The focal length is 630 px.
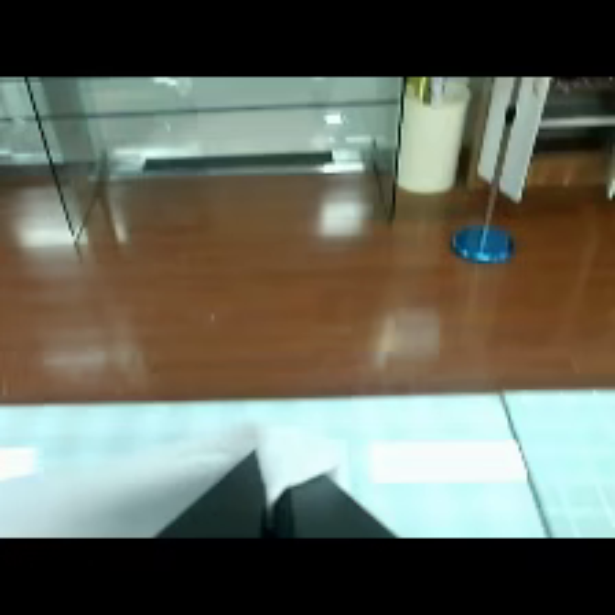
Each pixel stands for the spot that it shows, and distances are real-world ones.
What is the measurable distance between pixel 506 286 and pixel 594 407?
0.274 meters

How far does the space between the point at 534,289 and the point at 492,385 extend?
247 millimetres

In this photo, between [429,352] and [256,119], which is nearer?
[429,352]

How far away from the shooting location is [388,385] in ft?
2.966

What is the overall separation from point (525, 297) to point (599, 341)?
134 mm

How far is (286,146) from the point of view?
1.439 metres

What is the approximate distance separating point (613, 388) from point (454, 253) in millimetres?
366

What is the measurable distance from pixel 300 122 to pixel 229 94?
16.7 cm

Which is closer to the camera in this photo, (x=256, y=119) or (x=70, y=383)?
(x=70, y=383)

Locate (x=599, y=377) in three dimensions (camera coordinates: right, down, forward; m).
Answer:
(0.473, 0.051, 0.897)

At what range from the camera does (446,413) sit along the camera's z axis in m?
0.860

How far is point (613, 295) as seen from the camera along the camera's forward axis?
3.369 feet

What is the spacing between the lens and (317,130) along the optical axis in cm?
140.8

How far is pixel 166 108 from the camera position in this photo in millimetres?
1387

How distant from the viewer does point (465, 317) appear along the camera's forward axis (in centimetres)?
100.3

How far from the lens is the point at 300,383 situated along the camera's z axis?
0.917 metres

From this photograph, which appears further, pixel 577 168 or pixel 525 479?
pixel 577 168

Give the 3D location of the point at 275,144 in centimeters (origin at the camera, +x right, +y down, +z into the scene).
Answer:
(2.0, -45.2, 143.7)

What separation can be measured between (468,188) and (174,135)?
657 millimetres

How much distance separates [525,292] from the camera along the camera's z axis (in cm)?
104.1

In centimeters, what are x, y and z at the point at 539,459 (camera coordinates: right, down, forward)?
(34.4, 14.9, 79.5)
